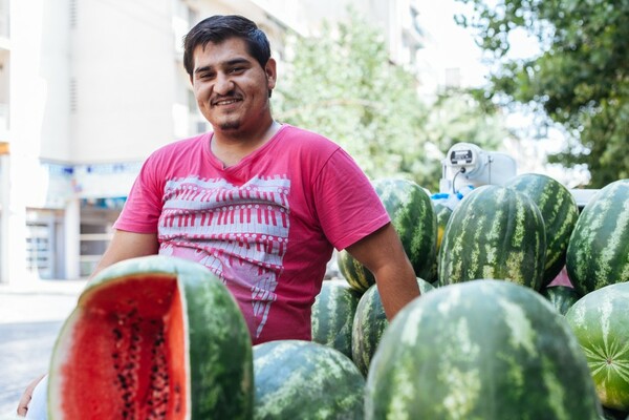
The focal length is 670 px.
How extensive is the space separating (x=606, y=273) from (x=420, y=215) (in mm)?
725

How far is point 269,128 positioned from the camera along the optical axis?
2.22m

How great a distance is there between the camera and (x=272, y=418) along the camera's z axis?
1197mm

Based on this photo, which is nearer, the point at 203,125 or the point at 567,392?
the point at 567,392

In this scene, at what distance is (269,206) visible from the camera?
6.49ft

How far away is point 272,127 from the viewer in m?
2.22

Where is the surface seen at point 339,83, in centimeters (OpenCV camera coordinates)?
(70, -361, 1906)

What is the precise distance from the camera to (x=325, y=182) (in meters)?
2.03

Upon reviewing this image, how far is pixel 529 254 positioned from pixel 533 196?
1.67 feet

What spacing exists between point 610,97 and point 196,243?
25.6 ft

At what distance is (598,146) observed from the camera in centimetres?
977

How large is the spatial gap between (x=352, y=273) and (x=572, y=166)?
10862 millimetres

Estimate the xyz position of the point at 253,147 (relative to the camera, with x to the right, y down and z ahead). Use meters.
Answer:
(-0.20, -0.20, 2.15)

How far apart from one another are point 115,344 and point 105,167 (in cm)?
1988

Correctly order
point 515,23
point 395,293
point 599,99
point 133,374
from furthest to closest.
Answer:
1. point 599,99
2. point 515,23
3. point 395,293
4. point 133,374

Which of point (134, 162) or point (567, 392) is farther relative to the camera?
point (134, 162)

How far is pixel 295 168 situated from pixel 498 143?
24680 millimetres

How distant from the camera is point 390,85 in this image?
21016 millimetres

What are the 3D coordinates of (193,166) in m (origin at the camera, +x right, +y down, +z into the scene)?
(-0.39, -0.14, 2.14)

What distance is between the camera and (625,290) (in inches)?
67.8

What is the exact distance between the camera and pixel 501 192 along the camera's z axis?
87.8 inches

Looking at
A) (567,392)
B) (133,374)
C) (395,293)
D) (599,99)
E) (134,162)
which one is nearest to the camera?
(567,392)
